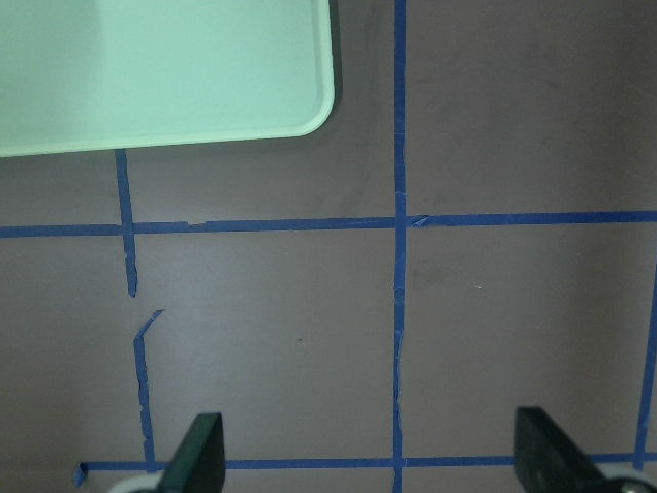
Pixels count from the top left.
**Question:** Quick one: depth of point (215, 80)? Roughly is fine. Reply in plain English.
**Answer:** Estimated at 0.40 m.

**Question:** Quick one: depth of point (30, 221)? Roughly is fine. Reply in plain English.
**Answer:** Estimated at 0.43 m.

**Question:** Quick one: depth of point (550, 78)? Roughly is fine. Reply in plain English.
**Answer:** Estimated at 0.40 m.

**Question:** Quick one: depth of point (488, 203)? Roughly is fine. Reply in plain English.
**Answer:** Estimated at 0.43 m.

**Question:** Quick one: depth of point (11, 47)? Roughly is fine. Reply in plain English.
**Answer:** Estimated at 0.40 m.

